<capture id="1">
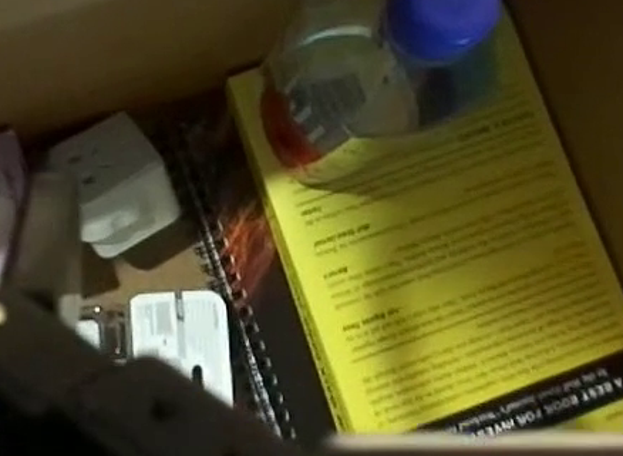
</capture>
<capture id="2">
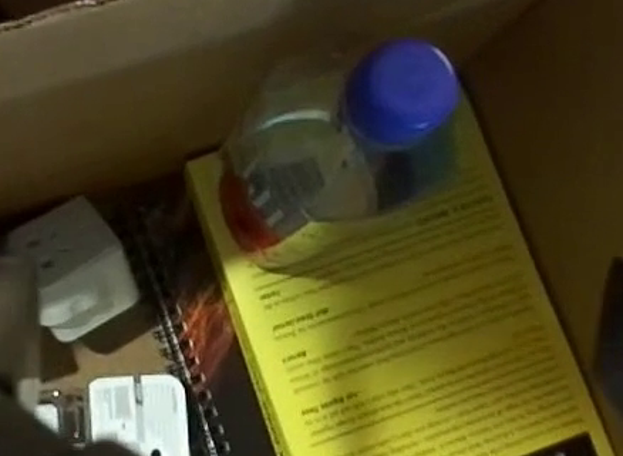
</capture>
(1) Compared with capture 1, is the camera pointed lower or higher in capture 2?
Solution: higher
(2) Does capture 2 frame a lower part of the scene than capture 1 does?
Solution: no
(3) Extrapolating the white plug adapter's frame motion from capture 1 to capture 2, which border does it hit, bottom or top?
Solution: bottom
